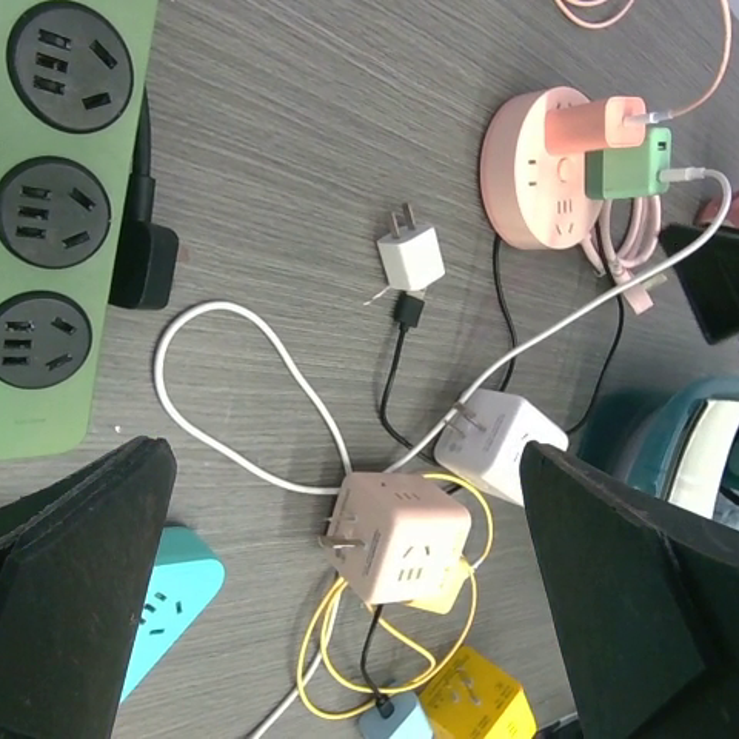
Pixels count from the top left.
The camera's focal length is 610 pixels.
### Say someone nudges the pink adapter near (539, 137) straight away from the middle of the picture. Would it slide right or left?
Right

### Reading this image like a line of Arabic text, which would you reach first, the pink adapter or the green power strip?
The pink adapter

